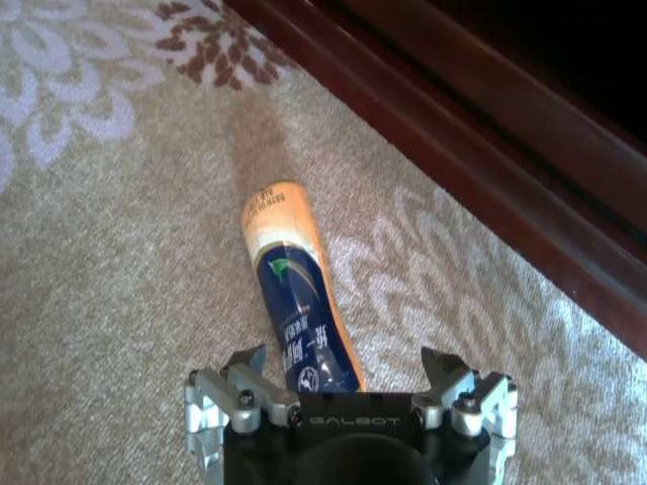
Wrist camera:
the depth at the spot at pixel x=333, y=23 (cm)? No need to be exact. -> 39
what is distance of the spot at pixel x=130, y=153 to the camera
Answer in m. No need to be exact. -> 0.35
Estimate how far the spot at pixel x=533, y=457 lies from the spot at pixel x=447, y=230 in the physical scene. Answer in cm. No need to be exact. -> 18
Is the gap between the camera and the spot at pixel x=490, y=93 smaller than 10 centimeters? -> No
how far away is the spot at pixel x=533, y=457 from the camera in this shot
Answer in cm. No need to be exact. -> 28
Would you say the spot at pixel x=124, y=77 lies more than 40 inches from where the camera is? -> No
